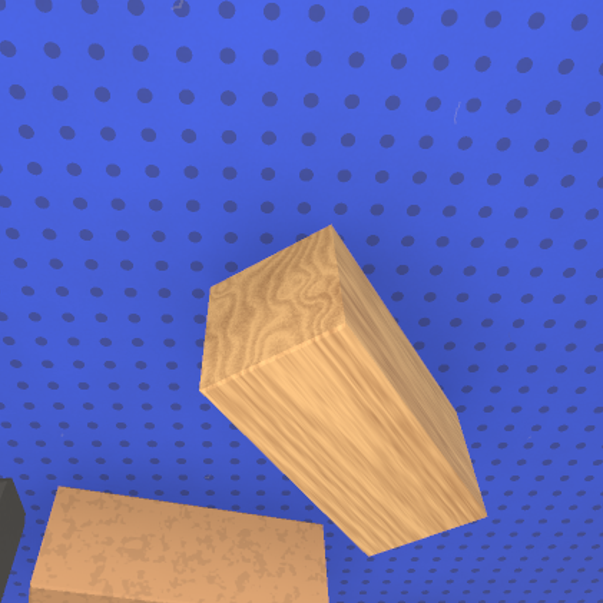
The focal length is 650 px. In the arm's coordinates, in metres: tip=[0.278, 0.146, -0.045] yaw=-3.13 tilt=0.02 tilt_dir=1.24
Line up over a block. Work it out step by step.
Block: at (338, 396)
Where the gripper would land: (309, 349)
Offset right in the picture ~ 0.008 m
Offset up in the picture ~ -0.014 m
Picture right, in the arm's axes = (cos(yaw), sin(yaw)) = (cos(-3.13), sin(-3.13)) = (-1.000, -0.012)
Picture up, in the arm's axes = (-sin(yaw), cos(yaw)) = (0.012, -1.000)
Move = offset right * picture right + offset up * picture up = 0.008 * (-1.000, -0.012) + (-0.014) * (0.012, -1.000) = (-0.008, 0.014) m
New position = tip + move = (0.278, 0.146) + (-0.008, 0.014) = (0.270, 0.160) m
Distance to move = sqrt((-0.008)**2 + 0.014**2) = 0.016 m
Lined up before the move (within 0.02 m)? 0.016 < 0.02, so yes
